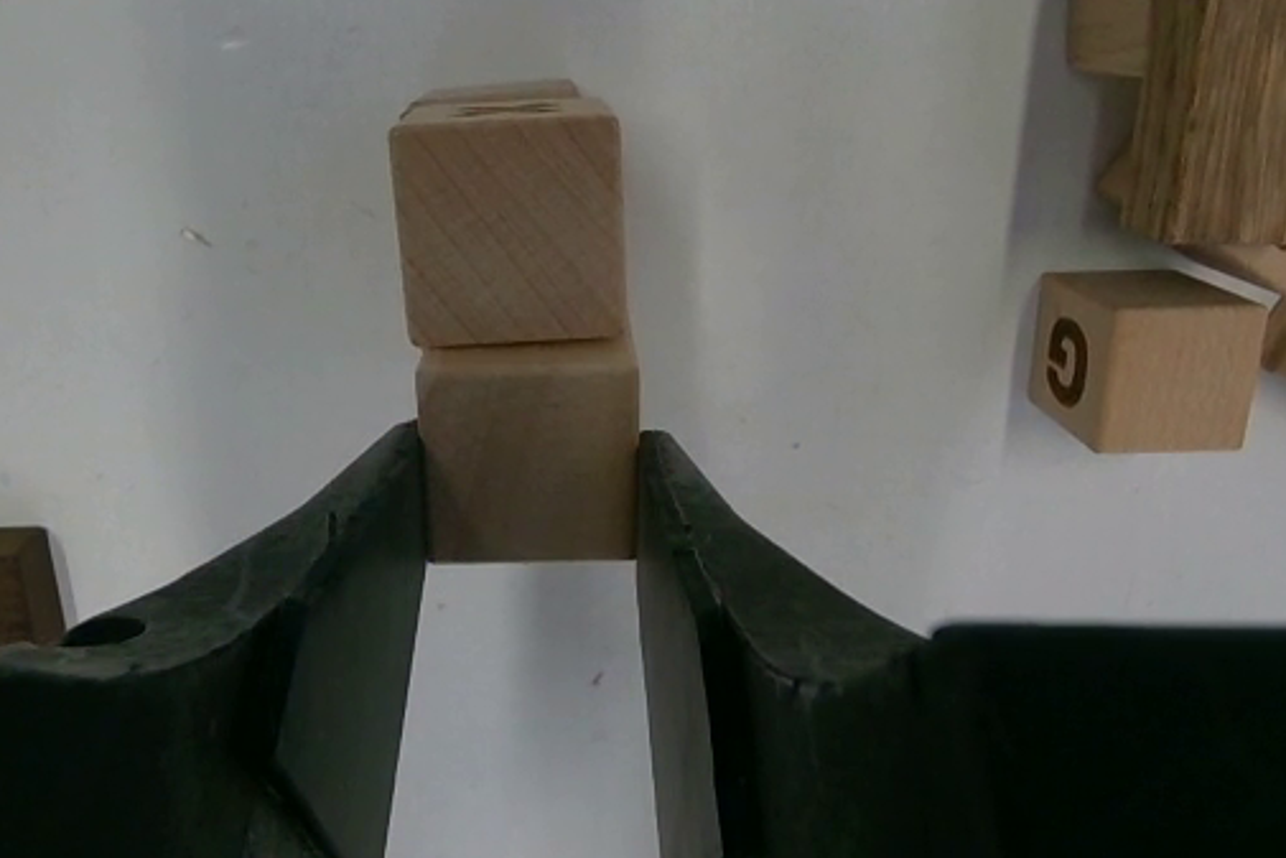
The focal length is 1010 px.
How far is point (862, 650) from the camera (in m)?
0.070
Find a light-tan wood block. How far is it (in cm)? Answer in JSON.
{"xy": [505, 184], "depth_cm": 12.8}
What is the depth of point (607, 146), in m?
0.127
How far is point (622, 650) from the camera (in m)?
0.238
